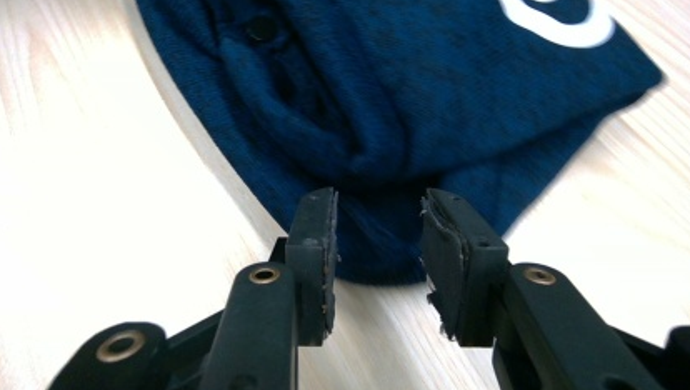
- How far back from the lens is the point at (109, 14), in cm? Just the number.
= 17
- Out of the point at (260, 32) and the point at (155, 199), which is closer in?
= point at (155, 199)
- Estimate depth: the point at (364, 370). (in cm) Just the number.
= 12
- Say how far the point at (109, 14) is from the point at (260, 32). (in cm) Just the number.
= 8
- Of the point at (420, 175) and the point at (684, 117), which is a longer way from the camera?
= point at (684, 117)
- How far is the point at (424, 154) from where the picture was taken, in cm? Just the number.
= 13
